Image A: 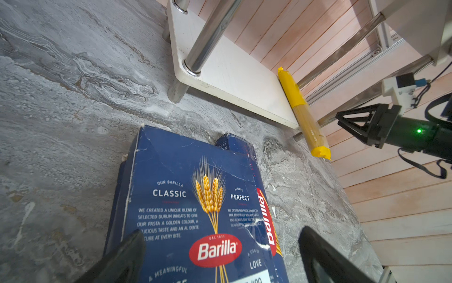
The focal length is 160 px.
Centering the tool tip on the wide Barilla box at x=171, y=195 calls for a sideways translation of 4 centimeters left.
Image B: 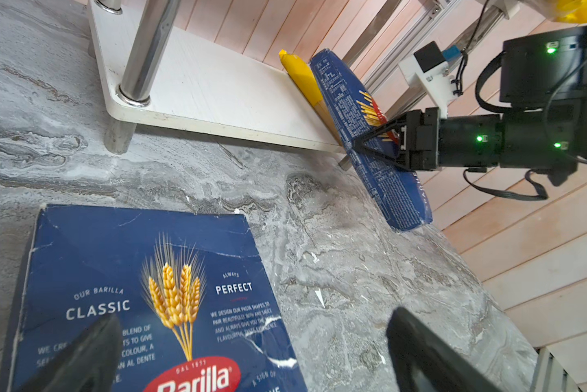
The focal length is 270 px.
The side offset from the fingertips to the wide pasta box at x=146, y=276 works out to 6 centimeters left.
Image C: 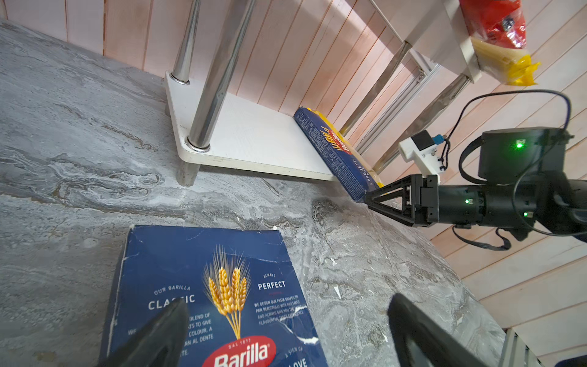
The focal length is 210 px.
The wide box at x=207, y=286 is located 9 centimeters from the end effector's fingertips.
